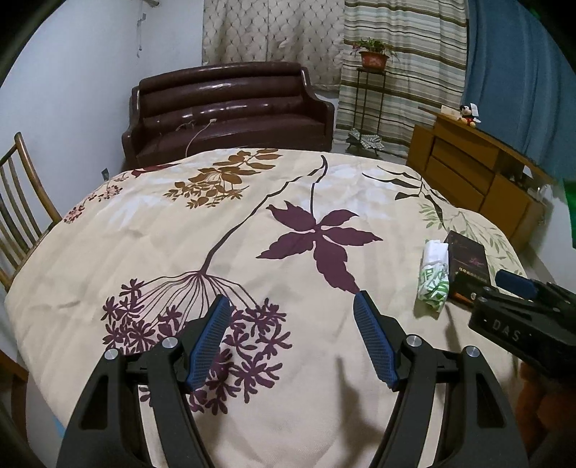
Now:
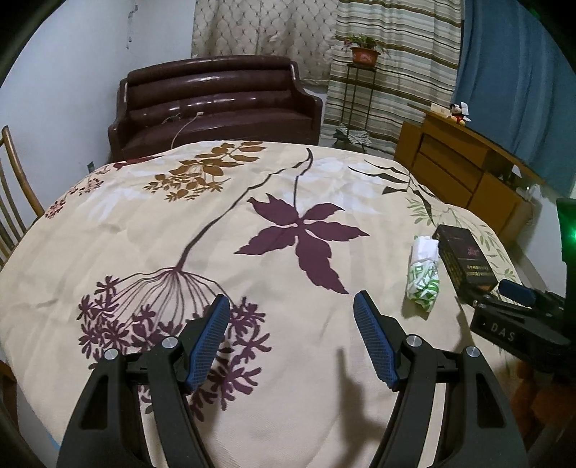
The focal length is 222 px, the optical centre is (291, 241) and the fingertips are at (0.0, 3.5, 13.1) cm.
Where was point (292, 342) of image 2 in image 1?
[309, 340]
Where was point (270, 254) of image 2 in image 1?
[290, 258]
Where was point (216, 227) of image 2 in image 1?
[237, 233]
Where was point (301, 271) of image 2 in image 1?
[319, 274]
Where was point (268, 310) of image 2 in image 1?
[288, 311]
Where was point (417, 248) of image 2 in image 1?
[428, 252]
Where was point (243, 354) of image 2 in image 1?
[265, 350]
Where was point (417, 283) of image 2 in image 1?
[428, 284]
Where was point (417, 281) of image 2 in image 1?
[427, 283]
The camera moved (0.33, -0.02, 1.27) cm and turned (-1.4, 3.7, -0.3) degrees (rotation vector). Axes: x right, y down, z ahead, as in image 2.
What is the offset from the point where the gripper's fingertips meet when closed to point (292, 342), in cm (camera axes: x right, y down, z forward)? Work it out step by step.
Match in image 1: (309, 340)
Lens distortion: too large to triangulate
Estimated depth ≈ 13.6 cm
Right of the camera ≈ 0.0 cm
Down from the camera ≈ 6.6 cm
Offset = (right, down, depth) - fingertips = (0.0, 6.6, 13.6) - (0.0, 3.5, 13.1) = (0.0, 3.1, 0.5) cm
Between the fingers? no
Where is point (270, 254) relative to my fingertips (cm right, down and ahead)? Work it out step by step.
Match in image 1: (290, 258)
Lens distortion: small
With the camera's turn undone = (290, 258) rotated by (1.4, -3.7, 0.3) degrees = (276, 253)
Shift in x = 276 - 270 = 6 px, too small to triangulate
Estimated depth ≈ 19.0 cm
Right of the camera = (x - centre x) * depth / focal length = (270 - 291) * 19.0 / 222 = -1.8 cm
Down from the camera = (y - centre y) * depth / focal length = (254 - 241) * 19.0 / 222 = 1.1 cm
Offset = (right, down, depth) - fingertips = (-1.8, 1.1, 19.0) - (0.0, 3.5, 13.1) = (-1.8, -2.4, 5.9) cm
Between the fingers? no
